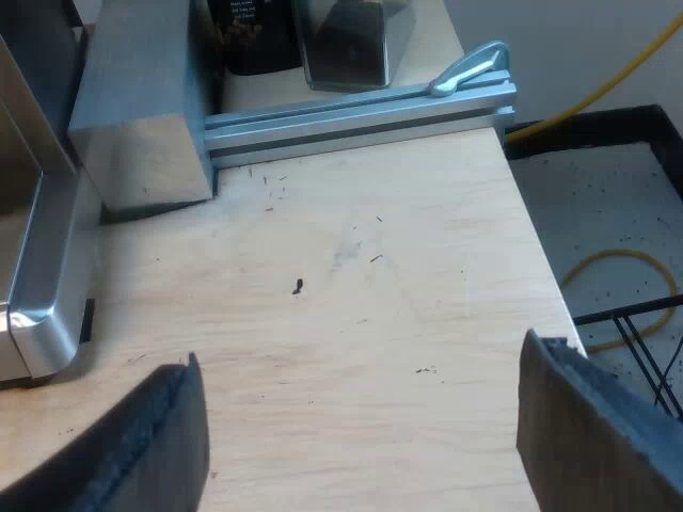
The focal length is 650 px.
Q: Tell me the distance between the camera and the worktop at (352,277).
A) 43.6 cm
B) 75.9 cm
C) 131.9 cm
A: A
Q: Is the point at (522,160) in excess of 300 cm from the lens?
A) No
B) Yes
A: A
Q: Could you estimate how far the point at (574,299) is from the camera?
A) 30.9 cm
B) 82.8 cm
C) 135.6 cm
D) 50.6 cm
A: C
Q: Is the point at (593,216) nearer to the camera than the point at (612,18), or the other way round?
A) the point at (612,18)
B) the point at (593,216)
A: A
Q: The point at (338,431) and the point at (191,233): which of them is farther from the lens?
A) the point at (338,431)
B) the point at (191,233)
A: B
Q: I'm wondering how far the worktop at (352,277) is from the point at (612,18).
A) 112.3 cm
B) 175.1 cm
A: A
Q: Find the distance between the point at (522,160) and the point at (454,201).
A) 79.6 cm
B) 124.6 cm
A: B
